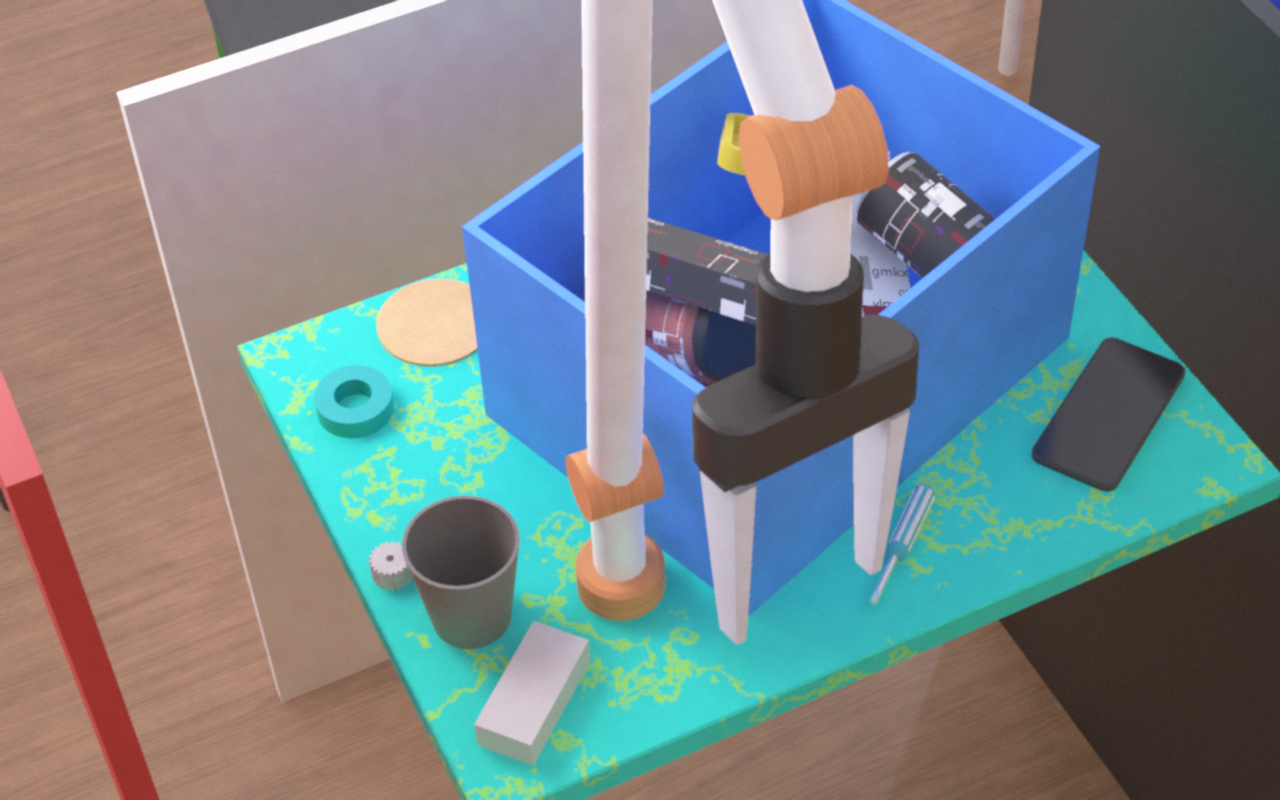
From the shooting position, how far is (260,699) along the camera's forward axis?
9.025ft

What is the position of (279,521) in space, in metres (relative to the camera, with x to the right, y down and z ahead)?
(-0.396, 0.133, 2.516)

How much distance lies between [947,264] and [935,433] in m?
0.192

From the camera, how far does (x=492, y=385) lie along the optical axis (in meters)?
1.870

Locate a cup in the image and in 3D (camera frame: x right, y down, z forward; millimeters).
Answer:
(462,558), at (-137, 123, 1773)

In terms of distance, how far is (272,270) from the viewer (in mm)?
2252

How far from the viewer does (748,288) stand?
5.657ft

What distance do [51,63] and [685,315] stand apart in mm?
2045

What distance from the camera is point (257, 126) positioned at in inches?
83.38

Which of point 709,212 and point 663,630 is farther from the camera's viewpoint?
point 709,212

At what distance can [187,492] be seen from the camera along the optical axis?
116.77 inches

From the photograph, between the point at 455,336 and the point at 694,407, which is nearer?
the point at 694,407

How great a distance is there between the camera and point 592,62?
131.0 centimetres

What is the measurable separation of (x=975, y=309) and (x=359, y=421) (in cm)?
51.1

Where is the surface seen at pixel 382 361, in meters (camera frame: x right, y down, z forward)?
(-0.220, -0.033, 1.956)

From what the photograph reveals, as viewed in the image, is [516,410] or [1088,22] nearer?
[516,410]

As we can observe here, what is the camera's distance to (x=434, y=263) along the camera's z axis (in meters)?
2.347

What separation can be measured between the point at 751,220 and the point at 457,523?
1.512 feet
